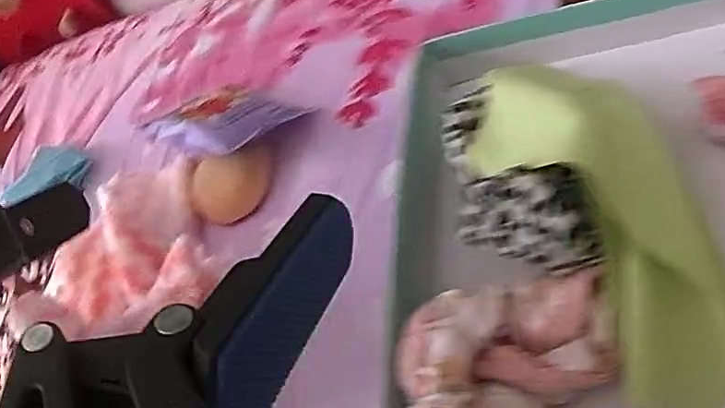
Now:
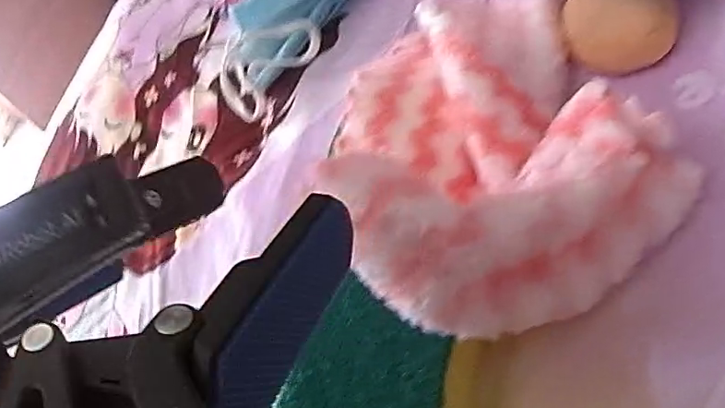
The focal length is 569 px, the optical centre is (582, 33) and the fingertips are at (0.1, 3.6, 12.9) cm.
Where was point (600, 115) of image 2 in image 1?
[180, 261]
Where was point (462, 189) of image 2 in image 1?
[120, 316]
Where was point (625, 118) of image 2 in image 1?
[194, 262]
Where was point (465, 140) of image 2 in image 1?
[121, 284]
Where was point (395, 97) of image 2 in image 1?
[84, 256]
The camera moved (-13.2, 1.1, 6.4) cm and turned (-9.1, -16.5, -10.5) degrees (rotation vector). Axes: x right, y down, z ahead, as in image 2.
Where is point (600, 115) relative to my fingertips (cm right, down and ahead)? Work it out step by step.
Match in image 1: (180, 261)
Lens distortion: too large to triangulate
Depth by eye ≈ 17.8 cm
Right of the camera = (x − centre x) × depth ÷ focal length = (600 − 582) × 17.8 ÷ 569 = 0.6 cm
Down from the camera = (y − centre y) × depth ÷ focal length = (115 − 33) × 17.8 ÷ 569 = 2.6 cm
Offset = (right, down, depth) − fingertips = (0.6, 2.6, 17.8) − (0.1, 3.6, 12.9) = (0.5, -1.0, 4.9) cm
Would closing now pinch that exact spot? no
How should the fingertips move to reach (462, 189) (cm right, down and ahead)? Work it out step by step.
Match in image 1: (120, 316)
Lens distortion: too large to triangulate
Depth by eye ≈ 18.6 cm
Right of the camera ≈ -4.1 cm
Down from the camera ≈ 5.3 cm
Offset = (right, down, depth) − fingertips = (-4.1, 5.3, 18.6) − (0.1, 3.6, 12.9) = (-4.2, 1.7, 5.7) cm
Would closing now pinch that exact spot? no
